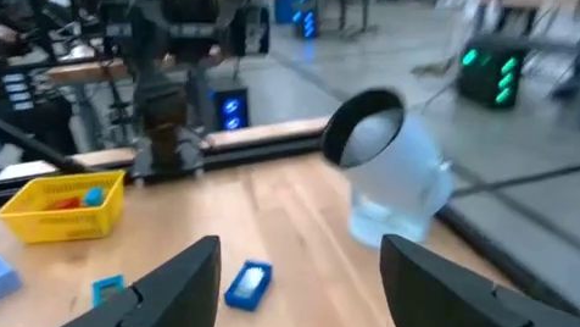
Still short of the blue charger at <246, 291> after the jaws advance 14 centimeters straight ahead?
Yep.
Before grasping the blue charger at <246, 291>, what lateral and vertical alignment move is needed (cm)?
left: 3.5; down: 20.6
